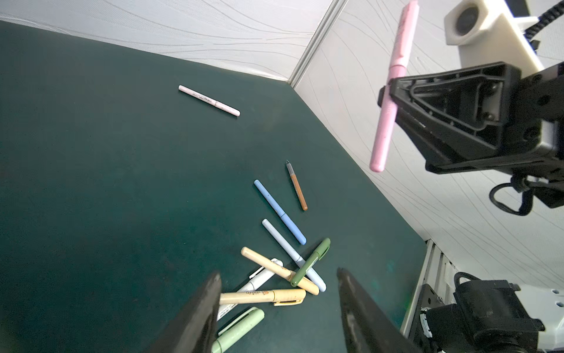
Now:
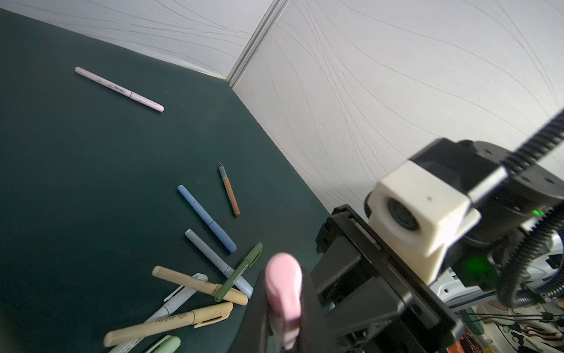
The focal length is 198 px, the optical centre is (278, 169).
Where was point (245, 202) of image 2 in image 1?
[311, 198]
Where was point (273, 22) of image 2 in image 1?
[336, 17]
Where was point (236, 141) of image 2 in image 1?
[300, 140]
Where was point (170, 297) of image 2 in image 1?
[254, 275]
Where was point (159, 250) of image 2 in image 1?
[243, 235]
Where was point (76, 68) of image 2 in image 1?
[179, 86]
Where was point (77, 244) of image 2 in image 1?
[188, 223]
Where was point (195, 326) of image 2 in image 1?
[274, 304]
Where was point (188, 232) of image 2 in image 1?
[264, 221]
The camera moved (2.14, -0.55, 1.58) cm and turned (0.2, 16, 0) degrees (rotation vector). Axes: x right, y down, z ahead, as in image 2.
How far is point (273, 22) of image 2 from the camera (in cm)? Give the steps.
In image 1: (336, 17)
Lens distortion: small, but non-square pixels can throw off triangulation
Depth ≈ 71.7 cm
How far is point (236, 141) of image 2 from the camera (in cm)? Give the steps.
In image 1: (300, 140)
Lens distortion: small
Without the rotation = (300, 140) rotated by (-0.2, -16, 0) degrees = (244, 140)
Disparity in x = 244 − 236 = 8 px, too small to triangulate
Depth ≈ 55.2 cm
